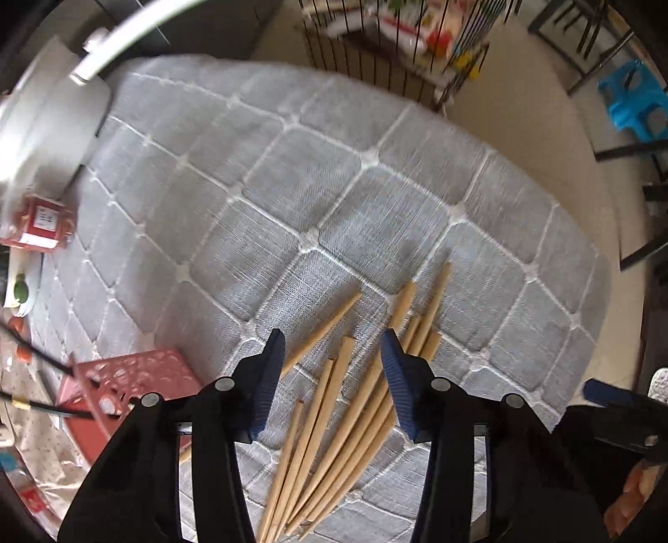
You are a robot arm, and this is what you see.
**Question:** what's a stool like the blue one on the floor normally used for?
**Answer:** sitting on

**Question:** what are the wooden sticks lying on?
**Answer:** the wooden sticks are lying on a grey cloth with a diamond pattern.

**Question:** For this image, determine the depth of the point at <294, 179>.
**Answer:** 16.8 cm

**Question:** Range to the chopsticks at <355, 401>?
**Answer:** 15.0 cm

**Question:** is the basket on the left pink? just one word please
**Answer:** yes

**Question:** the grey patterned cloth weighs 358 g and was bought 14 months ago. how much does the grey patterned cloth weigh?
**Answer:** the grey patterned cloth weighs 358 g.

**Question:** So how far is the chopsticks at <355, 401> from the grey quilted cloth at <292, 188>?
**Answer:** 14.7 cm

